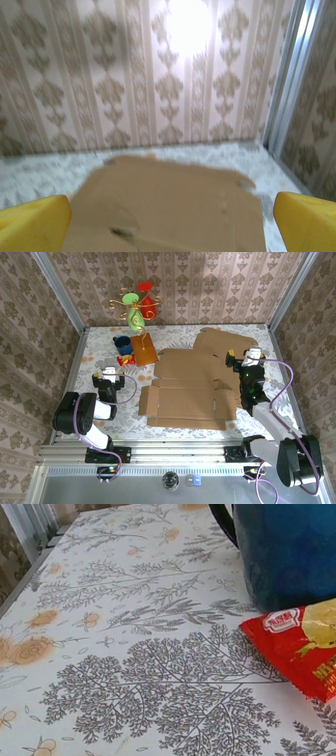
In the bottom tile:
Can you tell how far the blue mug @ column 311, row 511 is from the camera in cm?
20.0 cm
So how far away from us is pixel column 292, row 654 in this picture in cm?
20.3 cm
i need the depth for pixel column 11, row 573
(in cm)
48.5 cm
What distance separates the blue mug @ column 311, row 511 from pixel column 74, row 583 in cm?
22.5 cm
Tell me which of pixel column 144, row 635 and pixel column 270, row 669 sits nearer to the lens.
Pixel column 270, row 669
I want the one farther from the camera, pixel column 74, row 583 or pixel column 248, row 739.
Pixel column 74, row 583
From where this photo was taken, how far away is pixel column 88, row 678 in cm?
25.9 cm
